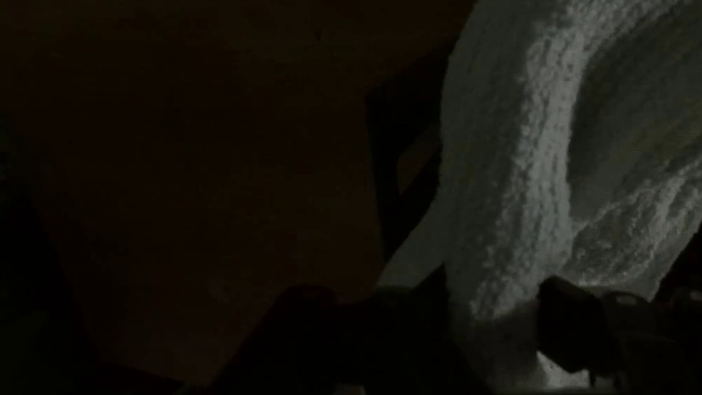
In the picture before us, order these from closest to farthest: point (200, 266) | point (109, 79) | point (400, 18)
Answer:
point (400, 18), point (109, 79), point (200, 266)

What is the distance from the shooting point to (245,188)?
42.9 centimetres

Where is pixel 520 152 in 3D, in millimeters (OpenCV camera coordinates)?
(42, -11, 126)

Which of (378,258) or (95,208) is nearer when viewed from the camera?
(378,258)

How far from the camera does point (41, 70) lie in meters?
0.47

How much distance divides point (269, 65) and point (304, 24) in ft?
0.14

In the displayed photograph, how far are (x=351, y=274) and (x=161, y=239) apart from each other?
0.20 meters

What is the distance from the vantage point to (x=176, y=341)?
1.883 ft

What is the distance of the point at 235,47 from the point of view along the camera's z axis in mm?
372

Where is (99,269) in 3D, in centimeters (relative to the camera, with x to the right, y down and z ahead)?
(-26.8, 7.7, 57.1)

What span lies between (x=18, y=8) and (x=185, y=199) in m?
0.20

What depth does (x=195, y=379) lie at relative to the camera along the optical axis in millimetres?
592

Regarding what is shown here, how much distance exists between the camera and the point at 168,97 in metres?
0.42

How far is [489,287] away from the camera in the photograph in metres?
0.13

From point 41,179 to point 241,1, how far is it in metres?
0.32

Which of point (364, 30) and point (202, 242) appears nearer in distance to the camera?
point (364, 30)

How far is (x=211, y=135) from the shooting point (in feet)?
1.37

